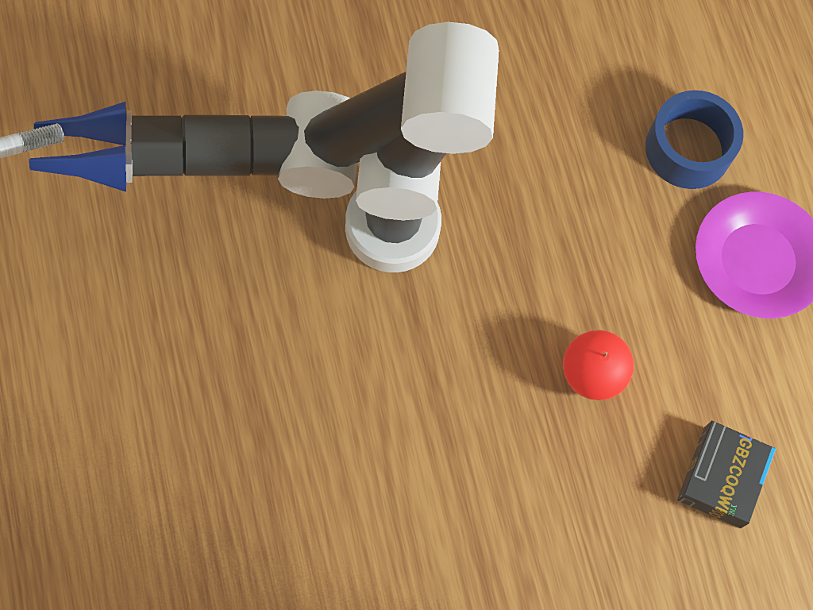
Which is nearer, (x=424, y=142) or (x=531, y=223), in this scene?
(x=424, y=142)

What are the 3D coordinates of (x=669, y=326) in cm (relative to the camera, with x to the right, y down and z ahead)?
(28.0, 2.2, 143.3)

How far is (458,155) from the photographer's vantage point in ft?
4.868

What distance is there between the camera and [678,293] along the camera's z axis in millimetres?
1445

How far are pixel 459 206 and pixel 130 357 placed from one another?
0.385 metres

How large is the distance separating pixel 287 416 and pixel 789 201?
59.2 centimetres

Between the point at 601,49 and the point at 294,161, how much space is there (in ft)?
1.372

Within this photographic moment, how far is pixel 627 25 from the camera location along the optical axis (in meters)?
1.548

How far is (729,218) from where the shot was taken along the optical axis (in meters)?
1.465

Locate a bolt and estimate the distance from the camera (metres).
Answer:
(31,140), 1.322 metres

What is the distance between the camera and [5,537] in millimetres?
1325

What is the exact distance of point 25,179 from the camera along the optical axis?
144.7 centimetres

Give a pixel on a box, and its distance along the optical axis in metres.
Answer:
(726, 474), 1.352 metres

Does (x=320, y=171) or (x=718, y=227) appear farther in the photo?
(x=718, y=227)

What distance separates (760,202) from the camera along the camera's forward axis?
1469 mm

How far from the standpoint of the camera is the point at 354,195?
4.677ft

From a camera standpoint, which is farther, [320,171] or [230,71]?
[230,71]

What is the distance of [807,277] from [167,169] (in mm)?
685

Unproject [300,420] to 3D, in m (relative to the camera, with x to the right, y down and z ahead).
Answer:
(-0.108, 0.118, 1.378)
